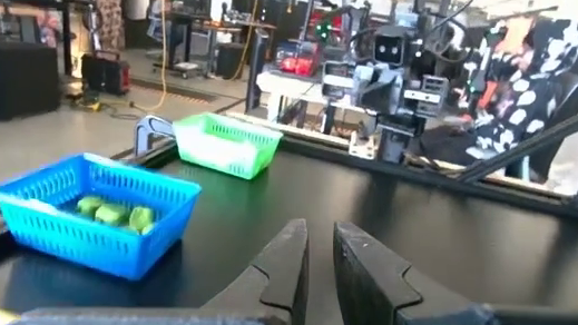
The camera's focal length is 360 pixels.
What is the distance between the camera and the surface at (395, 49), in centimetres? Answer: 52.0 cm
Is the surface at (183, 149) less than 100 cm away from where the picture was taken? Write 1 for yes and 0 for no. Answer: 1
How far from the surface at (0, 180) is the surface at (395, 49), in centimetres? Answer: 249.1 cm
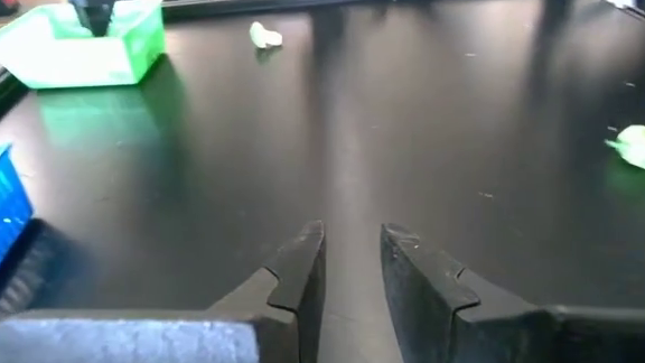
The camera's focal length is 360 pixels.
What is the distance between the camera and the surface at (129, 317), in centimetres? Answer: 3.5 cm
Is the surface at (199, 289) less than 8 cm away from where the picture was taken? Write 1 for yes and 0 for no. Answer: 0
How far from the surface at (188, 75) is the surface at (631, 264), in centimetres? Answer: 41.0 cm
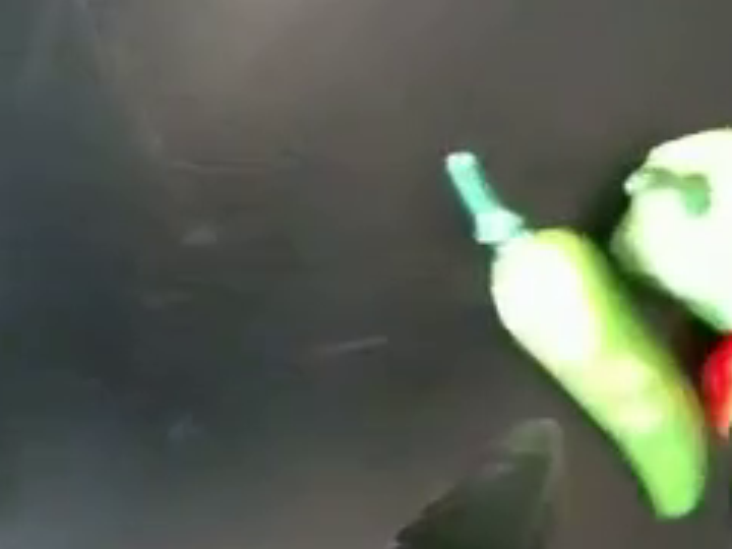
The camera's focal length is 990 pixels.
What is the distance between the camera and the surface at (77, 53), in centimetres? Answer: 13.4 cm
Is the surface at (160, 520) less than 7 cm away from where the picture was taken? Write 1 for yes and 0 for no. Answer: 0
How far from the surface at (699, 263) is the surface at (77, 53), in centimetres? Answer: 8.7 cm
